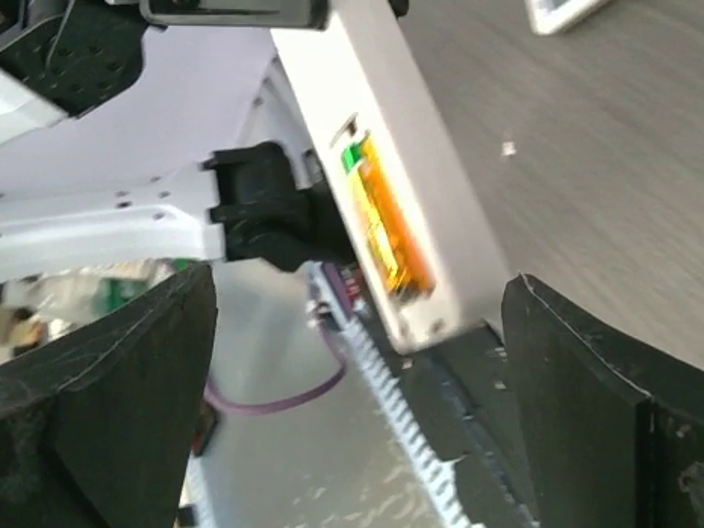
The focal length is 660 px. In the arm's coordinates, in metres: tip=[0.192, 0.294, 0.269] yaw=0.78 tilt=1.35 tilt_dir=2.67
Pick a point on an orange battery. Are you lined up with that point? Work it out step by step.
Orange battery: pixel (391, 220)
Where the gripper would land, going straight down: (417, 287)
Gap right in the picture ≈ -0.003 m
Gap up in the picture ≈ 0.017 m
Picture right, in the arm's axes = (cos(yaw), sin(yaw)) = (cos(0.78), sin(0.78)) = (0.711, 0.703)
Picture up, in the arm's axes = (-sin(yaw), cos(yaw)) = (-0.703, 0.711)
Move = gap right · picture right + gap up · picture up = -0.003 · (0.711, 0.703) + 0.017 · (-0.703, 0.711) = (-0.014, 0.010) m
New position = tip + move = (0.192, 0.294) + (-0.014, 0.010) = (0.178, 0.304) m
Length of the move = √((-0.014)² + 0.010²) = 0.017 m
Lined up (within 0.02 m)? 0.017 < 0.02, so yes
